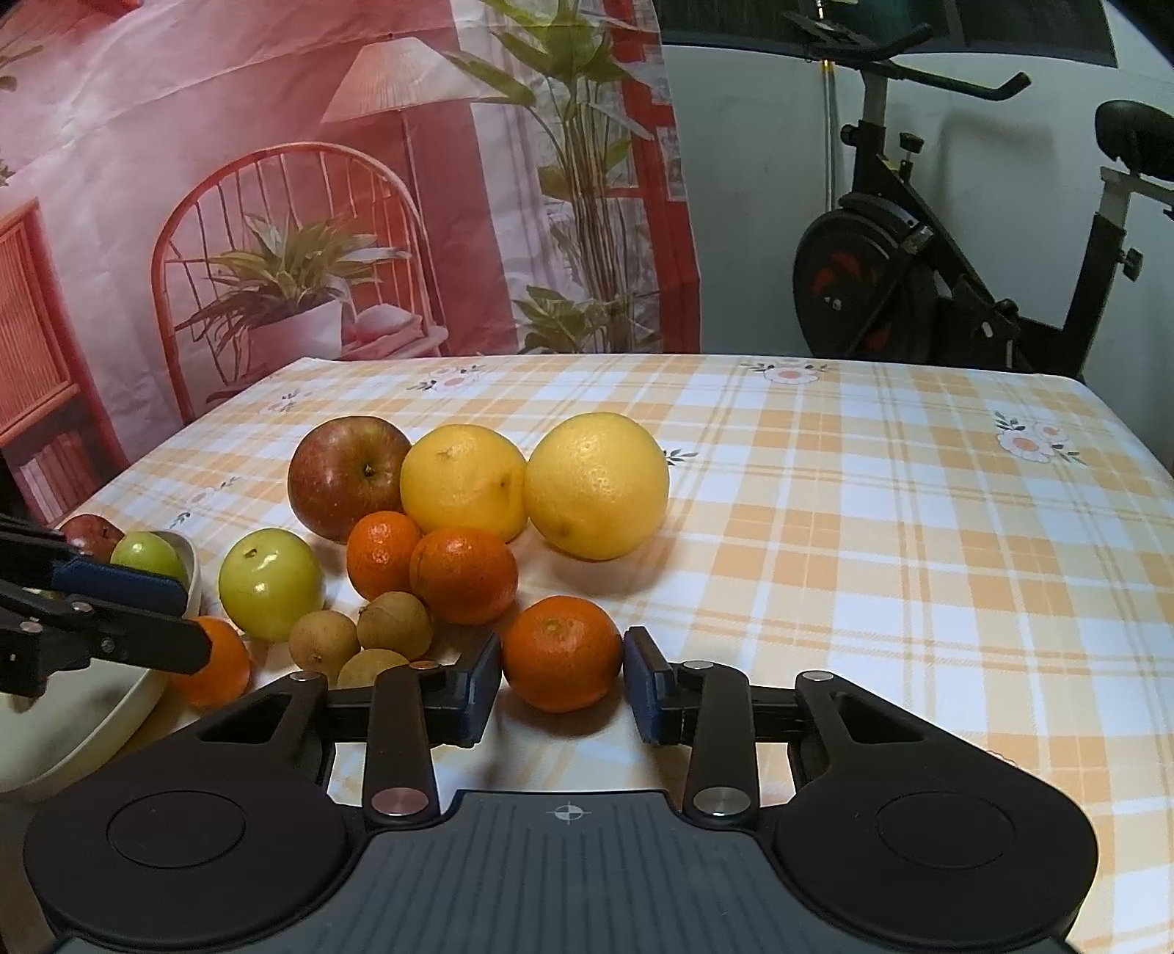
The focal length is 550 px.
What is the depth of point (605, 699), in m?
0.164
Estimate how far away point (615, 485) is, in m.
0.191
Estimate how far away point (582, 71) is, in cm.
68.5
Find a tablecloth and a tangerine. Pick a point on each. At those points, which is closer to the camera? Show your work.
Tablecloth: pixel (881, 551), depth: about 19.2 cm
Tangerine: pixel (562, 654), depth: about 13.8 cm
Depths: 13.8 < 19.2
Closer: tangerine
